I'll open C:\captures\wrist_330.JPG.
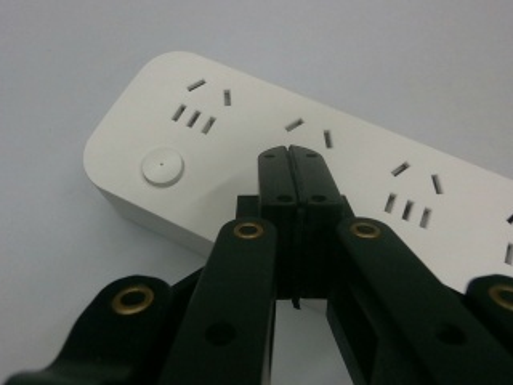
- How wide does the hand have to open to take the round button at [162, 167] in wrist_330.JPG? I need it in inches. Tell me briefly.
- Best guess: 0.6 inches.
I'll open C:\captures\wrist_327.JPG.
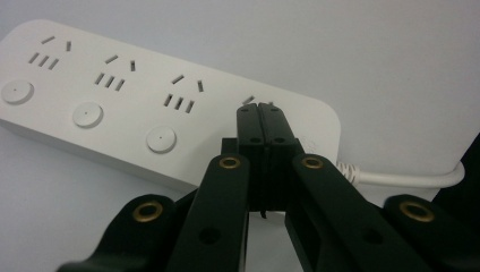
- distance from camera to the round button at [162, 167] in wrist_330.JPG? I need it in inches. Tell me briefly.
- Maybe 4.9 inches.
